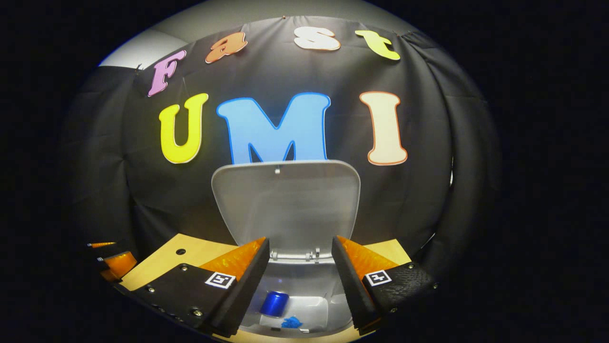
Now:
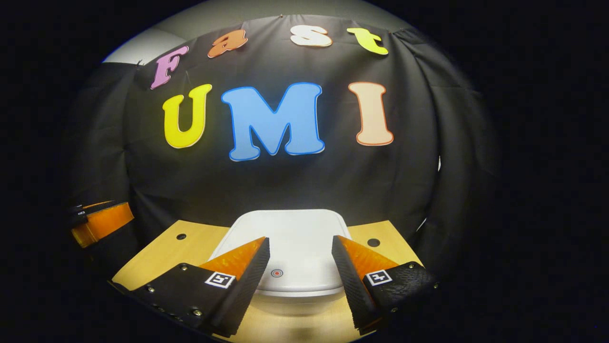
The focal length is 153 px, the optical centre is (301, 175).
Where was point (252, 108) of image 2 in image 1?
[252, 123]
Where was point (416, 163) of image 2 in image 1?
[428, 180]
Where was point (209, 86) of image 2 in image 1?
[206, 96]
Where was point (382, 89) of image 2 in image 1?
[396, 100]
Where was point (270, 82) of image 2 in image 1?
[271, 92]
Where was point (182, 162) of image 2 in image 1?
[180, 177]
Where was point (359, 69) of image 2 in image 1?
[370, 76]
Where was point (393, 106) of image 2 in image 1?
[408, 119]
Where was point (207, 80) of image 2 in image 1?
[204, 89]
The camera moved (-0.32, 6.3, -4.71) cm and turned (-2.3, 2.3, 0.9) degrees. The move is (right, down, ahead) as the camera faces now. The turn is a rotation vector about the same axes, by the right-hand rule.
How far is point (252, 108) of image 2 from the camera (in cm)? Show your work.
In image 1: (252, 123)
Lens distortion: too large to triangulate
Estimated depth ≈ 45.3 cm
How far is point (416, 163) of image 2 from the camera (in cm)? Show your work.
In image 1: (428, 180)
Lens distortion: too large to triangulate
Estimated depth ≈ 56.1 cm
